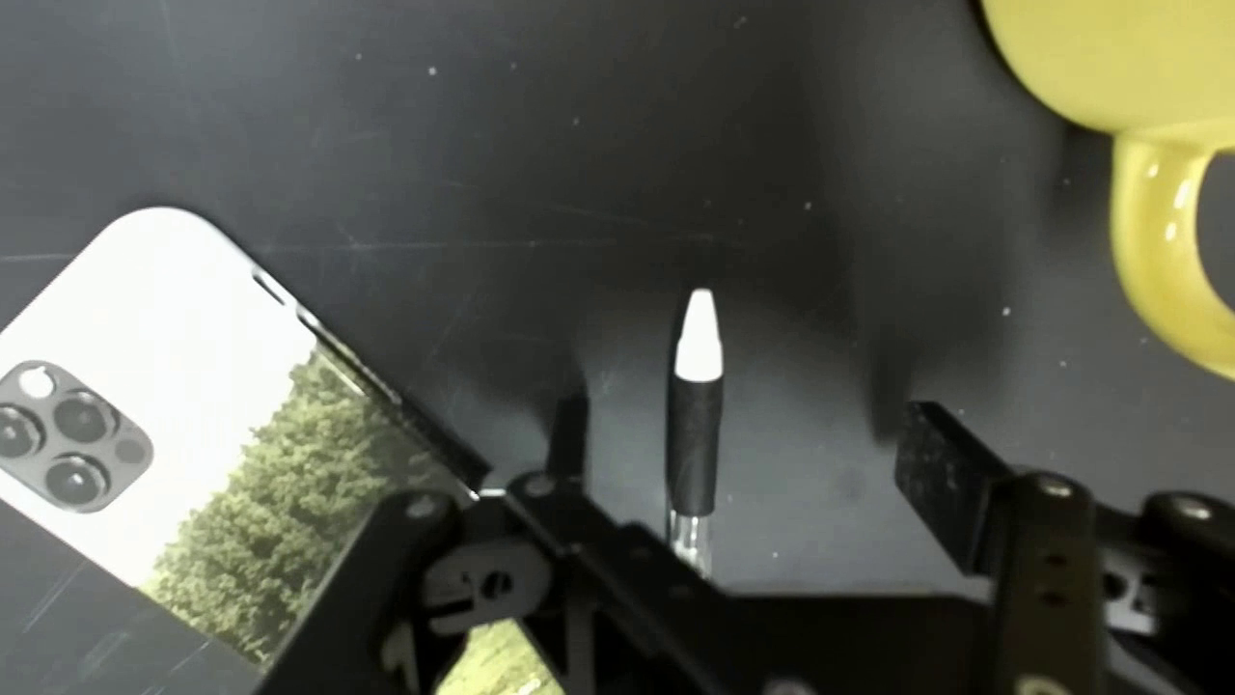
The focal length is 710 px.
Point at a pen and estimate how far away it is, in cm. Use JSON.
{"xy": [696, 434], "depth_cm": 16.0}
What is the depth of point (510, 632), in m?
0.17
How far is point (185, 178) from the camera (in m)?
0.14
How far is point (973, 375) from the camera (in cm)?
17.1
